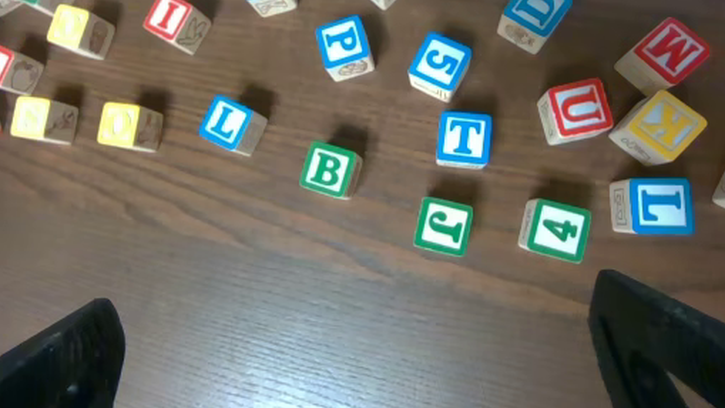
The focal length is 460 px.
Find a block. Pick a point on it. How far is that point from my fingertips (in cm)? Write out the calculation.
Where the fingertips would meet: at (339, 324), depth: about 9.5 cm
Block: at (663, 126), depth: about 25.5 cm
Forward = object depth - fingertip depth = 25.5 - 9.5 = 16.0 cm
Right of the fingertips: about 18.0 cm
Down from the fingertips: about -5.1 cm
Distance = sqrt(forward^2 + right^2 + down^2) = sqrt(16.0^2 + 18.0^2 + (-5.1)^2) = 24.6 cm
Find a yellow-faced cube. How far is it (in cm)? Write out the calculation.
Position in the image: (131, 123)
Edges: (127, 147), (134, 106)
Size in pixels = sqrt((134 - 127)^2 + (147 - 106)^2) = 42 px
Actual size: about 2.9 cm
Depth = focal length * actual size / size in pixels = 460 * 2.9 / 42 = 31.8 cm
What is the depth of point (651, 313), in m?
0.075
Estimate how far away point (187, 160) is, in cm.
34.3
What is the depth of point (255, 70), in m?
0.342
